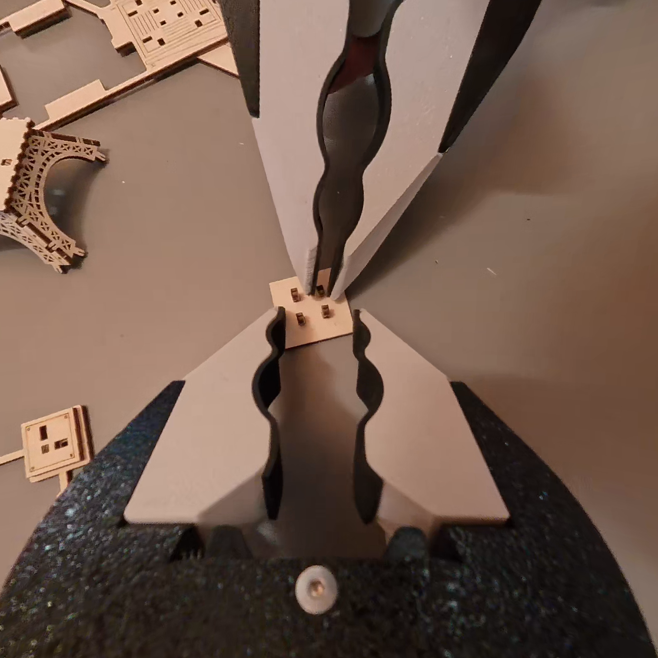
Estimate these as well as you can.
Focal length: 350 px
Check whether pixel <153, 569> lies at a greater depth than pixel <514, 346>. Return a boolean.
false
How do pixel <15, 470> and pixel <414, 415> compare, which is closer to the camera?
pixel <414, 415>
90 mm — is pixel <343, 255> closer than that to the camera? Return a boolean.
false
Can you tell how far pixel <42, 388> is from the camera?
around 151 mm
How far back from the lens is pixel <386, 280>?
around 161 mm
how far is pixel <414, 415> from pixel <343, 255> in real life
around 70 mm
